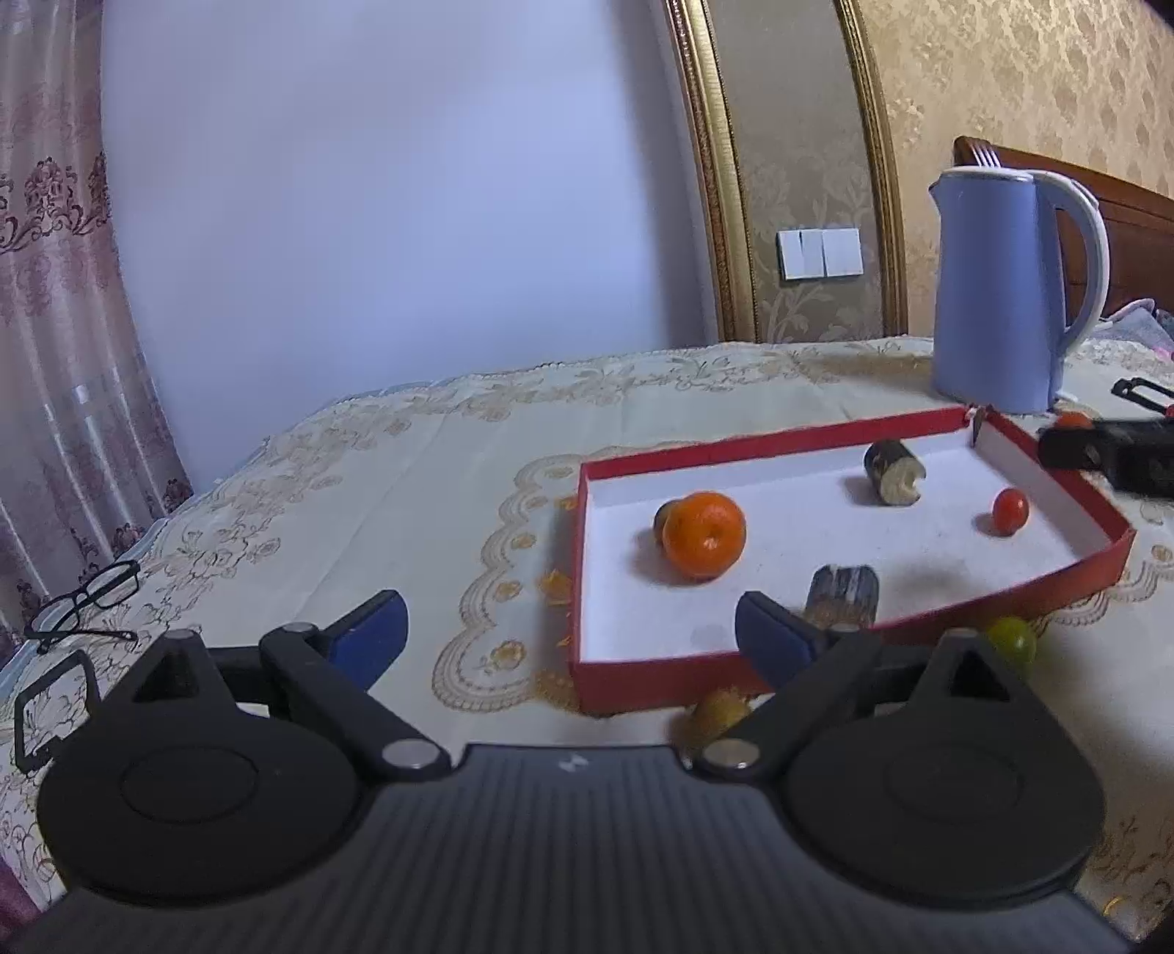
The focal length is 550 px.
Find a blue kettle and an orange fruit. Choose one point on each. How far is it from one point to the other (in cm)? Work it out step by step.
Blue kettle: pixel (1004, 336), depth ≈ 38.2 cm
Orange fruit: pixel (703, 534), depth ≈ 27.7 cm
Gap in the image plane ≈ 37.0 cm
Depth gap = 38.2 − 27.7 = 10.5 cm
Distance = √(gap in the image plane² + depth gap²) = √(37.0² + 10.5²) = 38.5 cm
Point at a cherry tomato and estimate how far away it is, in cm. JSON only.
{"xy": [1009, 511], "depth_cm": 25.3}
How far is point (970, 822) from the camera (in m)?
0.039
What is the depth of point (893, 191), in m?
0.836
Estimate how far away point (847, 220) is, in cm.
86.9
